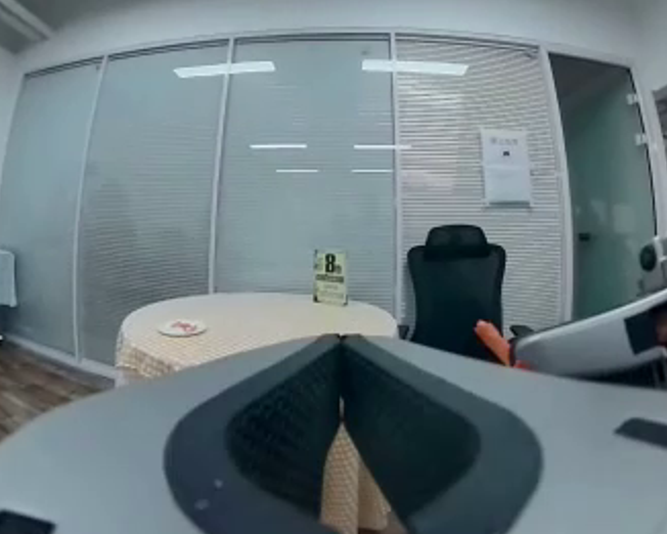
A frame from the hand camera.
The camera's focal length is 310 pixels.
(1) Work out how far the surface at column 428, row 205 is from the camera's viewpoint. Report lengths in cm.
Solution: Around 171.7 centimetres.
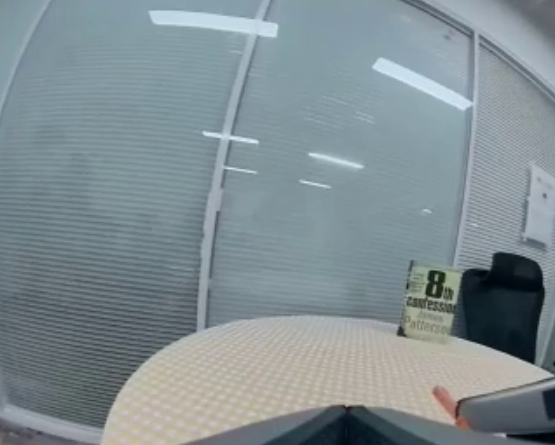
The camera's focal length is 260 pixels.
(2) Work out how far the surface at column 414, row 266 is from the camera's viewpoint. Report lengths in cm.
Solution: Around 73.7 centimetres.
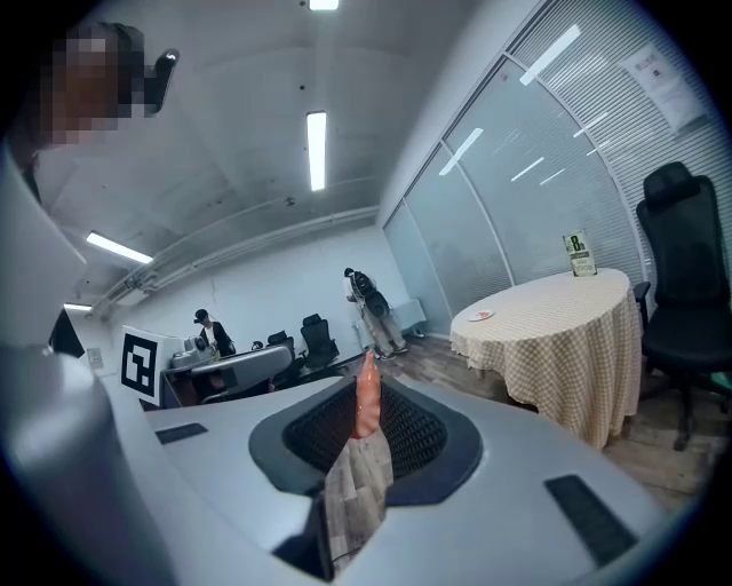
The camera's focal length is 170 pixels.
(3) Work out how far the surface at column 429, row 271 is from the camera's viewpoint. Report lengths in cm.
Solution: Around 256.3 centimetres.
